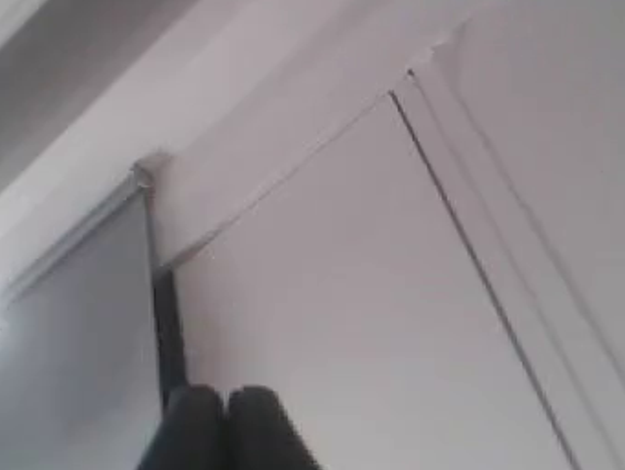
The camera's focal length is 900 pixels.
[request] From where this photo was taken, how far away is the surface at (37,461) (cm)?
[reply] 139.7 cm.
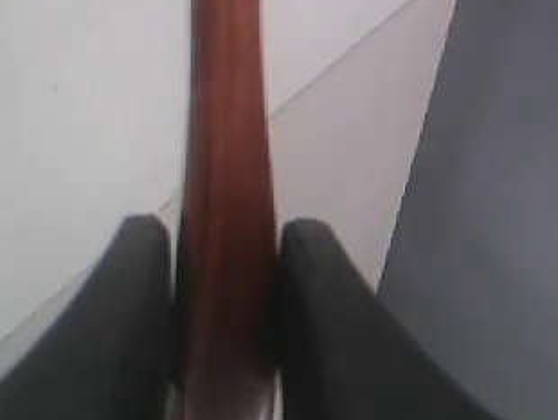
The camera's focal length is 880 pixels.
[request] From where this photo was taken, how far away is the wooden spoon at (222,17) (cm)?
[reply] 10.8 cm.
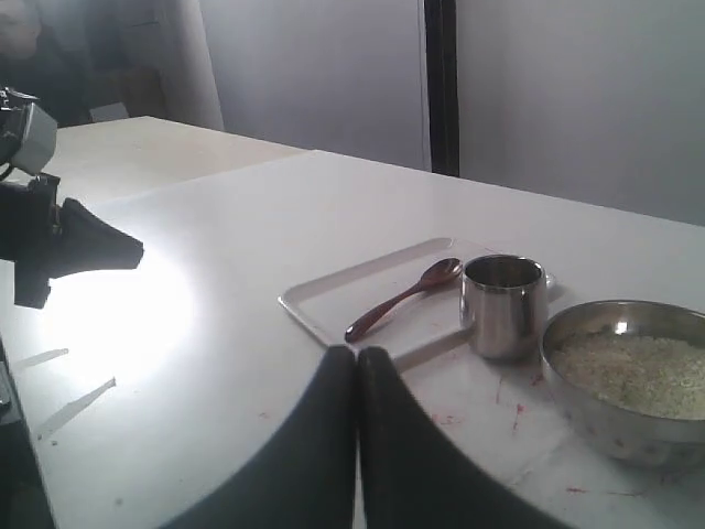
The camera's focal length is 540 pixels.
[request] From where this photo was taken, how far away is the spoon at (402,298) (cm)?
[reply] 57.8 cm.
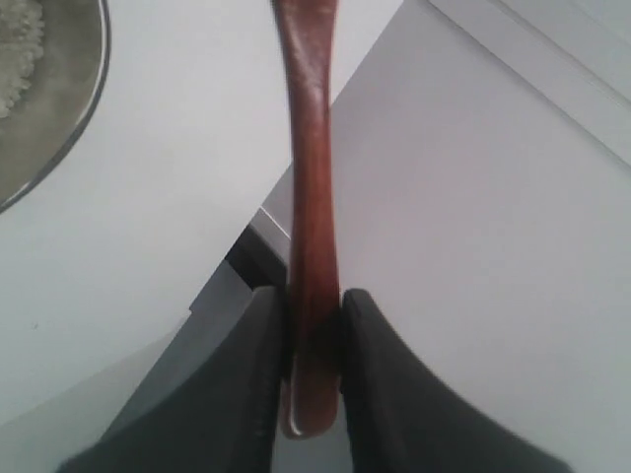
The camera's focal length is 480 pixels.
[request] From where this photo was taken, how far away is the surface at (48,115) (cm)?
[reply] 16.4 cm.
